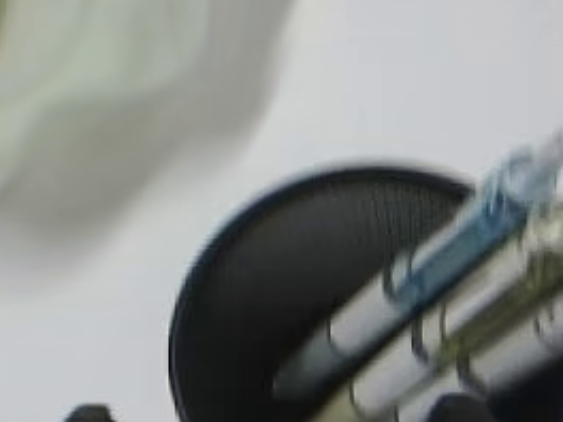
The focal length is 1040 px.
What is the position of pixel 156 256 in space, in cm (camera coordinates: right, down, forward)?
(-3.9, 1.4, 32.6)

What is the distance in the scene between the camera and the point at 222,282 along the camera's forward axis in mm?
239

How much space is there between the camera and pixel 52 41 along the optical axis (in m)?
0.377

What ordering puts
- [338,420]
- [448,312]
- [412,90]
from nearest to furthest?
[448,312]
[338,420]
[412,90]

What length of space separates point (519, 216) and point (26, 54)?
22.9 cm

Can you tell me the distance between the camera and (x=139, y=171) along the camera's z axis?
0.341 metres

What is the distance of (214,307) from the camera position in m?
0.240

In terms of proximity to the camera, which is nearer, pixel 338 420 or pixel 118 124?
pixel 338 420

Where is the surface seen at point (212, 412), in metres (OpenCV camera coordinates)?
(-0.015, 0.045, 0.229)

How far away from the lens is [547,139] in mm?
323

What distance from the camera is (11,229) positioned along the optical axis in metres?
0.339

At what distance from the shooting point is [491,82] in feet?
1.101

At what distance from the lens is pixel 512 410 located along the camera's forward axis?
219mm

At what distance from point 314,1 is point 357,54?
0.089 feet

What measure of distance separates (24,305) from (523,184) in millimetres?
181

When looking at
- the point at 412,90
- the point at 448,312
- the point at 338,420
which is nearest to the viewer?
the point at 448,312

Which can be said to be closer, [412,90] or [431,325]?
[431,325]

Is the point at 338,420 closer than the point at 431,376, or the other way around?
the point at 431,376

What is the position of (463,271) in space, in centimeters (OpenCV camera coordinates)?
(3.8, 1.3, 21.5)

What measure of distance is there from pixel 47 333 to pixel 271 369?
0.271 feet

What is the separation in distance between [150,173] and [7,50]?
0.081 m

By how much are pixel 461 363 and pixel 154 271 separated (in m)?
0.134

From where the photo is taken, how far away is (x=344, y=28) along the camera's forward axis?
1.163 feet
